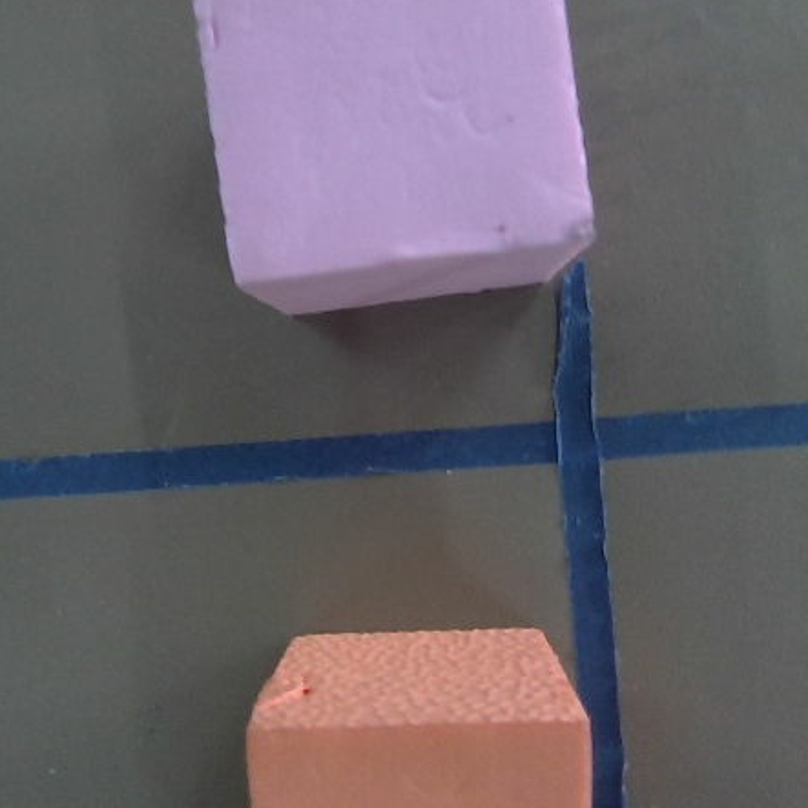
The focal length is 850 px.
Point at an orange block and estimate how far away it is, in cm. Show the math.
Position in the image: (414, 734)
Edges: (248, 725), (590, 725)
Span in the image = 590 − 248 = 342 px
Actual span ≈ 5.6 cm
Distance from the camera = focal length × actual span / span in the image = 850 × 5.6 / 342 = 13.9 cm
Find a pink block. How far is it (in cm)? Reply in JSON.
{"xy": [387, 119], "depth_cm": 14.3}
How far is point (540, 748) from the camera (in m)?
0.137
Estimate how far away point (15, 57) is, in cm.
20.9
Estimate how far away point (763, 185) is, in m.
0.197
